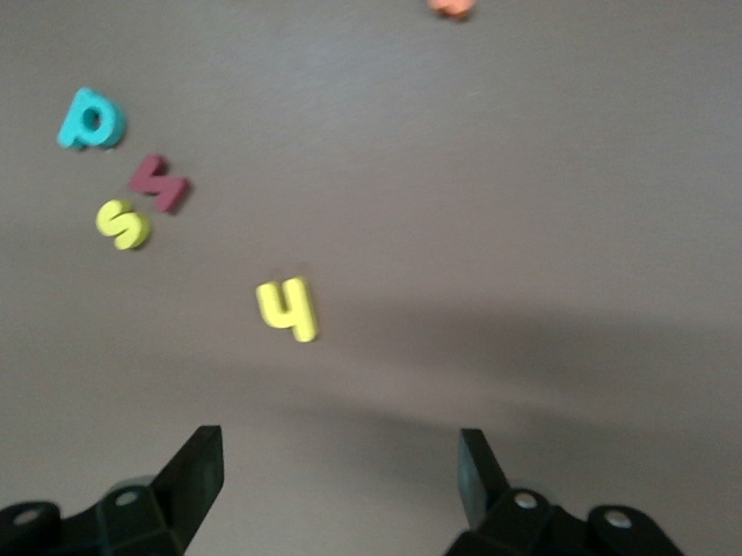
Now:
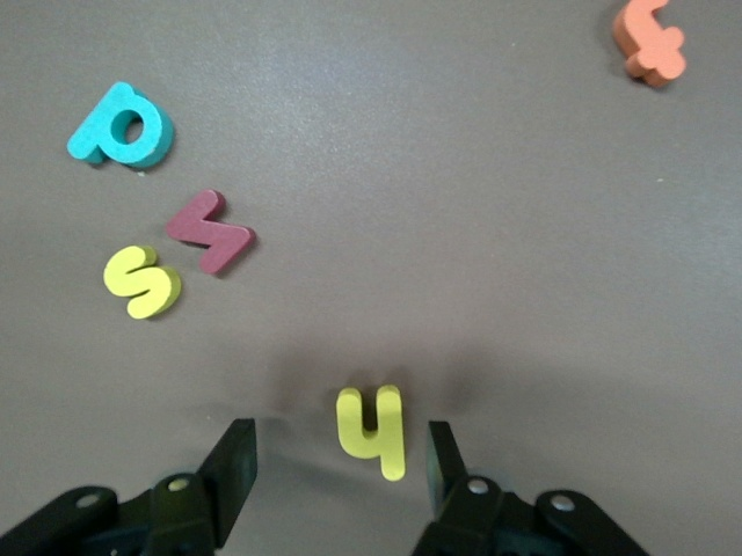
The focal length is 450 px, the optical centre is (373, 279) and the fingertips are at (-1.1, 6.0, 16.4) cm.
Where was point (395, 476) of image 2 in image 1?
[307, 338]
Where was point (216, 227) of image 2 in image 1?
[161, 180]
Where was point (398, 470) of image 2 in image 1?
[309, 334]
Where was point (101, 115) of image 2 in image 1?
[74, 113]
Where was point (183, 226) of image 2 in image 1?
[139, 182]
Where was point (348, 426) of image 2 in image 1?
[268, 306]
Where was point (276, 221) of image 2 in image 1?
[203, 169]
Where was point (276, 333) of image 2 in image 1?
[215, 248]
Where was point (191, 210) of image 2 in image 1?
[143, 170]
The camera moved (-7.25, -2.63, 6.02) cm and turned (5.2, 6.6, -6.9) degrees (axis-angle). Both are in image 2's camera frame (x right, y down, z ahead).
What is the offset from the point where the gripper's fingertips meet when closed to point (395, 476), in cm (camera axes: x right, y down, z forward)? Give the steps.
In image 1: (307, 338)
Lens distortion: small
With the camera's turn undone = (307, 338) rotated by (-5.2, -6.6, 6.9) degrees = (242, 370)
Disparity in x = 242 - 395 = -153 px
Pixels from centre = 242 - 373 = -131 px
Depth = (focal length * move right - pixels from centre * move ahead) / disparity = (450 * (-7.25) - (-131) * 6.02) / (-153) = (-3262.5 - (-788.62)) / (-153) = -2473.88 / (-153) = 16.2 cm
Right of the camera = (x - centre x) * depth / focal length = (395 - 373) * 16.2 / 450 = 0.8 cm
Down from the camera = (y - centre y) * depth / focal length = (476 - 279) * 16.2 / 450 = 7.1 cm
From the fingertips = (right, down, depth) - fingertips = (0.8, 7.1, 16.2) - (-1.1, 6.0, 16.4) = (1.9, 1.1, -0.2) cm
Would closing now pinch that exact spot? maybe
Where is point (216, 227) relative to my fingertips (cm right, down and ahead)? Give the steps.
In image 1: (161, 180)
Lens distortion: small
With the camera's turn undone = (161, 180) rotated by (-5.2, -6.6, 6.9) degrees = (111, 188)
Disparity in x = 111 - 216 = -105 px
Pixels from centre = 111 - 373 = -262 px
Depth = (focal length * move right - pixels from centre * move ahead) / disparity = (450 * (-7.25) - (-262) * 6.02) / (-105) = (-3262.5 - (-1577.24)) / (-105) = -1685.26 / (-105) = 16.1 cm
Right of the camera = (x - centre x) * depth / focal length = (216 - 373) * 16.1 / 450 = -5.6 cm
Down from the camera = (y - centre y) * depth / focal length = (227 - 279) * 16.1 / 450 = -1.9 cm
From the fingertips = (right, down, depth) - fingertips = (-5.6, -1.9, 16.1) - (-1.1, 6.0, 16.4) = (-4.5, -7.9, -0.3) cm
Would closing now pinch that exact spot? no
